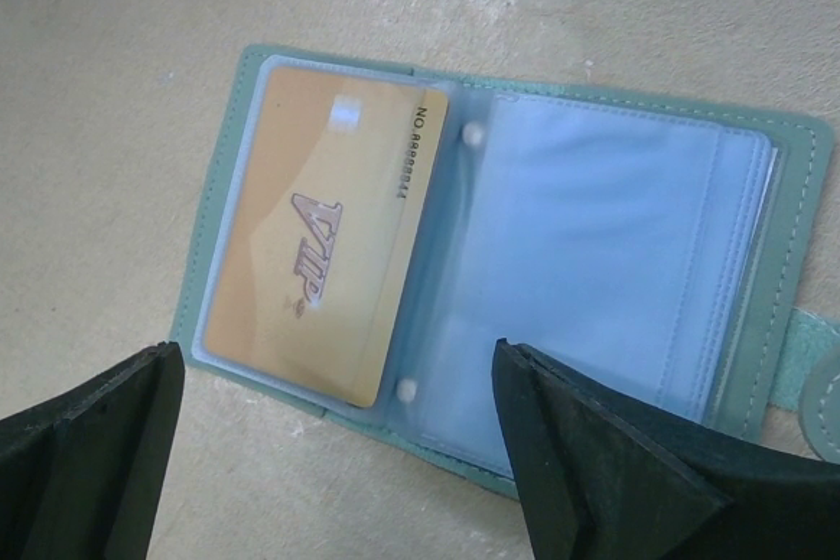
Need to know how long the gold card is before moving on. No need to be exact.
9cm
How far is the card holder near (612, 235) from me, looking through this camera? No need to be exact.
15cm
